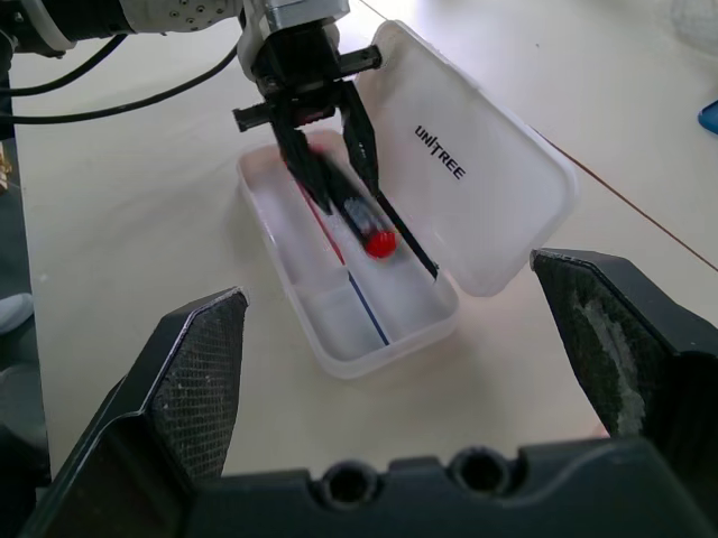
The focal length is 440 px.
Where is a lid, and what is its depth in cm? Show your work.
Position in the image: (479, 187)
Edge pixels: (396, 210), (491, 101)
Size in pixels = √((491 - 396)² + (210 - 101)²) = 145 px
Physical size ≈ 8.8 cm
Depth = focal length × physical size / size in pixels = 440 × 8.8 / 145 = 26.7 cm
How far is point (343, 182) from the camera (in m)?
0.288
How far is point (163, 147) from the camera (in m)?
0.365
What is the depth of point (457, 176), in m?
0.259
